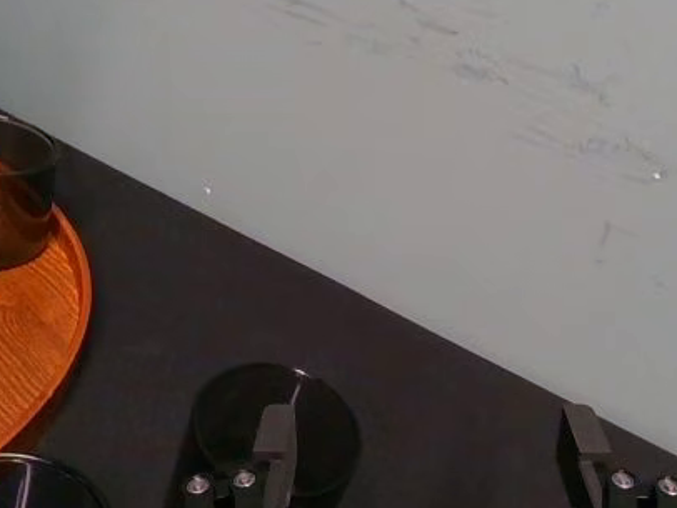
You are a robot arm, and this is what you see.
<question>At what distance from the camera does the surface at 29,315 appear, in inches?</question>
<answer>About 13.4 inches from the camera.</answer>
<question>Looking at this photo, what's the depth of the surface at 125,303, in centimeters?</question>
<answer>37.4 centimeters.</answer>
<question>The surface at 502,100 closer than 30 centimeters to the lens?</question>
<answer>nope</answer>
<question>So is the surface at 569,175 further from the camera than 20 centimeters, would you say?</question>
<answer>yep</answer>
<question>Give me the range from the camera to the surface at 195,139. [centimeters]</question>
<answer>47.2 centimeters from the camera.</answer>
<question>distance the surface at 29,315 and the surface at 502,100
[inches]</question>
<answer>Estimated: 11.0 inches.</answer>
